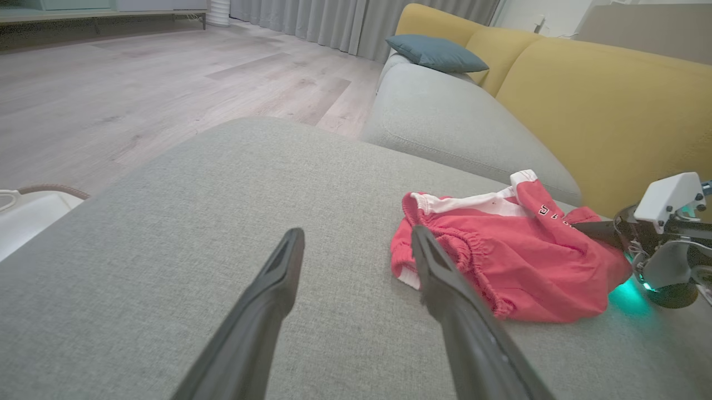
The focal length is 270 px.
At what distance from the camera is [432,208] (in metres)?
0.264

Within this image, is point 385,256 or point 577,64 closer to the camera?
point 385,256

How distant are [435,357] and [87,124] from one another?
4.262 ft

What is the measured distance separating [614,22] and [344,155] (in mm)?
1663

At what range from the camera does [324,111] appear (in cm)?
154.2

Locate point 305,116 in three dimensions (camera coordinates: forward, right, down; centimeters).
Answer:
(142.1, -26.2, -49.9)

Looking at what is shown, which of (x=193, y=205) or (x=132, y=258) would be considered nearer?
(x=132, y=258)

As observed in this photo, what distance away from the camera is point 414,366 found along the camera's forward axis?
7.10 inches

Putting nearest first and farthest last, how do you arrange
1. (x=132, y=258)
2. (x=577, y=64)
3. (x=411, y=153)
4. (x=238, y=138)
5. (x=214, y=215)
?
(x=132, y=258) → (x=214, y=215) → (x=238, y=138) → (x=411, y=153) → (x=577, y=64)

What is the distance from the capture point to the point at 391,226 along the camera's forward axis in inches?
10.97

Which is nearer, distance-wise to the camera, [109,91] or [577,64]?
[577,64]

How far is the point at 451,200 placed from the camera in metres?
0.275

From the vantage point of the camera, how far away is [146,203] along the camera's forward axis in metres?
0.244

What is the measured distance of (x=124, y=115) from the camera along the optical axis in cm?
101.2

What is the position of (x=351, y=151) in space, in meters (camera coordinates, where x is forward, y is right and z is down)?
(0.406, -0.007, -0.090)

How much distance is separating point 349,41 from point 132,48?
7.848 ft

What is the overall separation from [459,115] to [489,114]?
20.4cm

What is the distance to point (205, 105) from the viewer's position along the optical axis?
1.242 meters

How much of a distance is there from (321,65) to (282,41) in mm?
812

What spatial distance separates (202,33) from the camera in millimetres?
2360

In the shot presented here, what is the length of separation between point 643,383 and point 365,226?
266mm

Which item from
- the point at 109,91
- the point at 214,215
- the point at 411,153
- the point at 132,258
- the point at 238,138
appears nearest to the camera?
the point at 132,258

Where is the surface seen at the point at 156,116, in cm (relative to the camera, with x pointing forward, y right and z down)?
(106.0, -79.8, -38.2)
